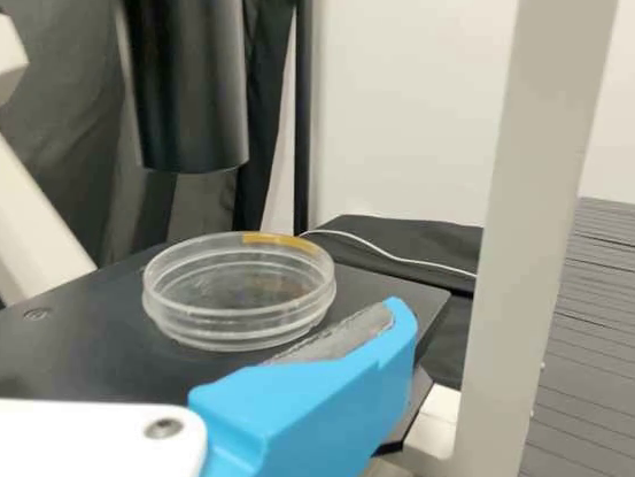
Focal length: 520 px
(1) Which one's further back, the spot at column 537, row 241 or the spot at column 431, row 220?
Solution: It would be the spot at column 431, row 220.
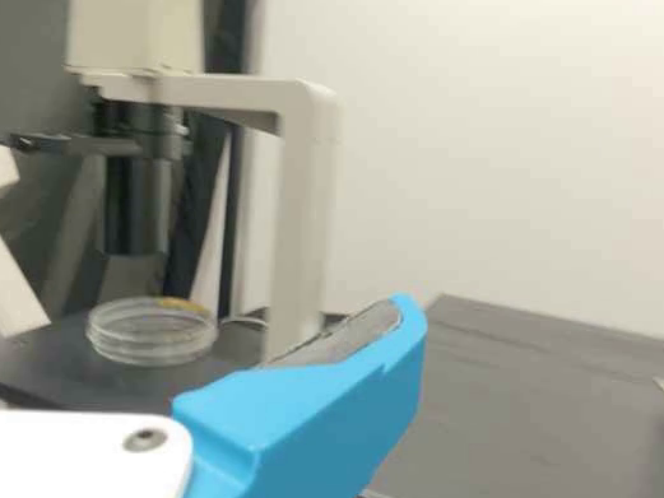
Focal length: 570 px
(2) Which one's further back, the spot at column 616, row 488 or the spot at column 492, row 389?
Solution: It would be the spot at column 492, row 389.
